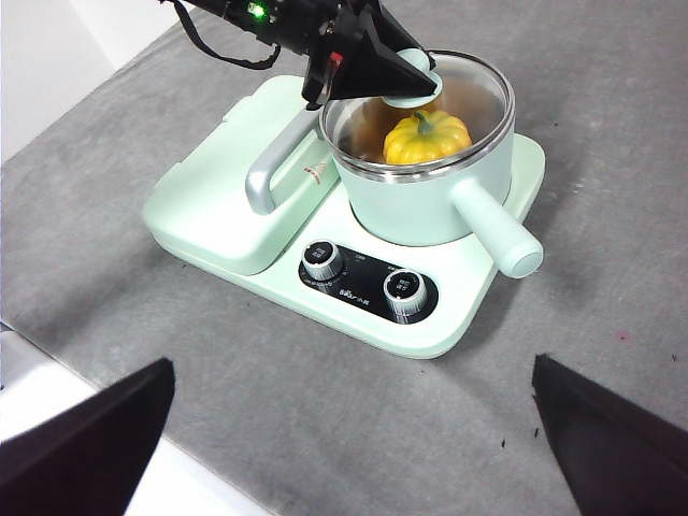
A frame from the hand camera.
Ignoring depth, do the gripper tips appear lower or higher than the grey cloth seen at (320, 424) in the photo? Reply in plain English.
The gripper tips are higher in the photo.
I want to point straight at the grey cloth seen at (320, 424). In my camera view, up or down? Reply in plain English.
To aim directly at the grey cloth, the end effector must shift, in its own camera frame, down.
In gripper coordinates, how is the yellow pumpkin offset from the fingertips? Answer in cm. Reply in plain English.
Reaching the yellow pumpkin means the fingers travel 6.6 cm to the right, 1.4 cm up and 34.2 cm forward.
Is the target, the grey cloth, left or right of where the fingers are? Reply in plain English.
To center on the grey cloth, the arm must translate left.
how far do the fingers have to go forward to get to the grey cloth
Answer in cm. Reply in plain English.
The approach depth from the fingertips to the grey cloth is about 22.6 cm.
